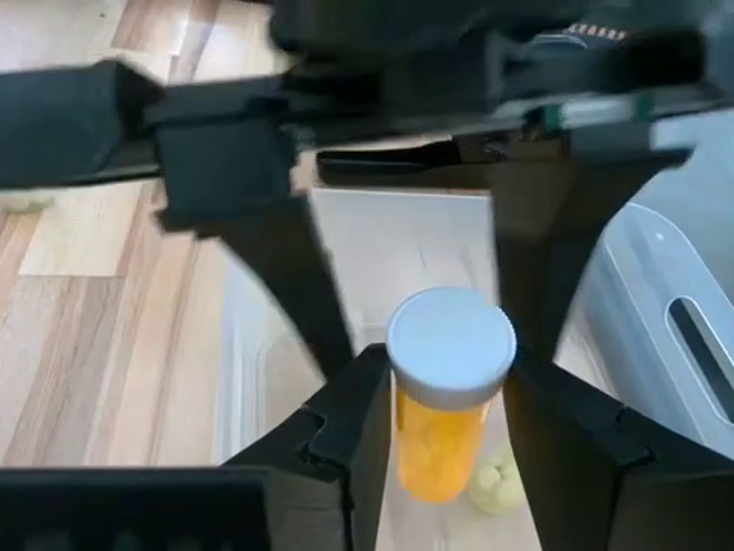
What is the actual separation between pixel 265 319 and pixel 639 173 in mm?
184

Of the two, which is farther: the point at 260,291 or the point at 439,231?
the point at 439,231

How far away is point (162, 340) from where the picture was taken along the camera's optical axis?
23.2 cm

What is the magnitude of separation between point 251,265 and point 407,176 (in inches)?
8.74

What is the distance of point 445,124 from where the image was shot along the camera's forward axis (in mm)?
119

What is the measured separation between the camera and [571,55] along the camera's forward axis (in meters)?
0.12

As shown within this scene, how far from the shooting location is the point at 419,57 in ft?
0.34

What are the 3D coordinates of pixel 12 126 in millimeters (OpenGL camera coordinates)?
(-61, 26, -91)

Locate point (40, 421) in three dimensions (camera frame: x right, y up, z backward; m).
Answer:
(-0.127, -0.057, -0.203)

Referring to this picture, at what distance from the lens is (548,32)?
10.6cm

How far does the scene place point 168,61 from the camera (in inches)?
14.51

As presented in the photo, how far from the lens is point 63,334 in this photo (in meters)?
0.23

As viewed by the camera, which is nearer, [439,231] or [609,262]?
[609,262]

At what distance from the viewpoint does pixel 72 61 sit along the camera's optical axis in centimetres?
34.9

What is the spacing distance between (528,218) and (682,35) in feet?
0.18

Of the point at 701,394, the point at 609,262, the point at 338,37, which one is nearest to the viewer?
the point at 338,37

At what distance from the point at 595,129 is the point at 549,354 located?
2.36 inches

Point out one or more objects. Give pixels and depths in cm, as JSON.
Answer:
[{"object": "medicine bottle", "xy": [447, 389], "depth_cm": 9.4}]
